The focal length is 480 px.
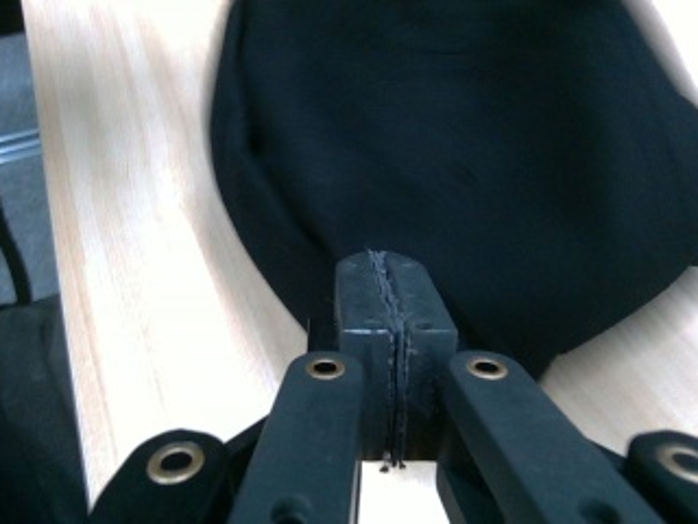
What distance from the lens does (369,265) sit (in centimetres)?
10.8

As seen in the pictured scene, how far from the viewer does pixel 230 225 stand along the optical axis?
19.6 centimetres

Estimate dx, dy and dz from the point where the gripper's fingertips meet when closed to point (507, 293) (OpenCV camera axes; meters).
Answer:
(0.044, 0.004, 0.038)

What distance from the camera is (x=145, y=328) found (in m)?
0.168

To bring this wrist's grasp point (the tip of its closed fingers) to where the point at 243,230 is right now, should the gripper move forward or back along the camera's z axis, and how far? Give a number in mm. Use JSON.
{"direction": "forward", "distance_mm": 76}

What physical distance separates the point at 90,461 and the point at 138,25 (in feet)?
0.827

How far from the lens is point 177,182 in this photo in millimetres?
208

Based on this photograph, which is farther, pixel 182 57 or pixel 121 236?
pixel 182 57

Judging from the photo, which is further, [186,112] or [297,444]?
[186,112]

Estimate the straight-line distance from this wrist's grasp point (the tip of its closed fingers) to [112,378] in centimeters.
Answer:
10.1

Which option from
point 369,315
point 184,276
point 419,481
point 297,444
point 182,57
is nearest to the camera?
point 297,444

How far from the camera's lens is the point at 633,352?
0.172m

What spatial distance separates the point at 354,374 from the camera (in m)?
0.069

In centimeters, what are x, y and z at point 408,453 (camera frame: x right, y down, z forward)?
(1.0, 3.3, 8.2)

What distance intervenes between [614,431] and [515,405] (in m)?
0.119

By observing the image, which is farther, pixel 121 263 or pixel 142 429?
pixel 121 263

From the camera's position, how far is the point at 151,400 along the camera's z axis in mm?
153

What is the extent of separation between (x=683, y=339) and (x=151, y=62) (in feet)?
0.931

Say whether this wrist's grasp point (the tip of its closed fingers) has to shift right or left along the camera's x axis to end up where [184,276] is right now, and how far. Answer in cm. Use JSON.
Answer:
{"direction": "left", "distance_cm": 6.9}

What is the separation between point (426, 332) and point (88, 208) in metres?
0.176

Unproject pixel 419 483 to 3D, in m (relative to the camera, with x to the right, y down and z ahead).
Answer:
(0.021, 0.066, 0.142)

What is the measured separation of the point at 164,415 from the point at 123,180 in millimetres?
111

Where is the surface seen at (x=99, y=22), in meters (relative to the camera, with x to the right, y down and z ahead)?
(-0.151, -0.144, 0.280)

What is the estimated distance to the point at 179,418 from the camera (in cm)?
15.0

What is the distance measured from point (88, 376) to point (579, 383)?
0.167 m

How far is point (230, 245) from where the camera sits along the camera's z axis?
0.190m

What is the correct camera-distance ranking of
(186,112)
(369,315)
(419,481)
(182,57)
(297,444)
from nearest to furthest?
1. (297,444)
2. (369,315)
3. (419,481)
4. (186,112)
5. (182,57)
